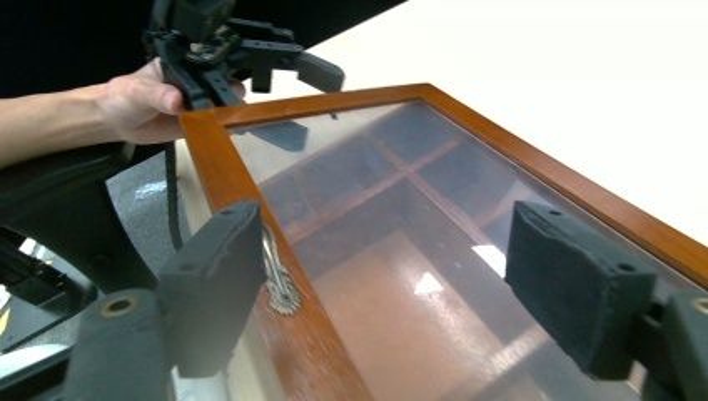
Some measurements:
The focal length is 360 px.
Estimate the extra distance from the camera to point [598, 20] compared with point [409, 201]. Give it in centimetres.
19.6 centimeters
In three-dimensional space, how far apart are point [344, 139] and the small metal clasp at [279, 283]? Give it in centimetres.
12.6 centimeters
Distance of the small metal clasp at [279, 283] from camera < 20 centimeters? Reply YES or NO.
YES
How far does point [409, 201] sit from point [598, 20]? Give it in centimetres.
37.6 centimeters
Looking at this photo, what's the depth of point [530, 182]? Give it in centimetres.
22.2 centimeters
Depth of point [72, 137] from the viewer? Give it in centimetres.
33.5 centimeters
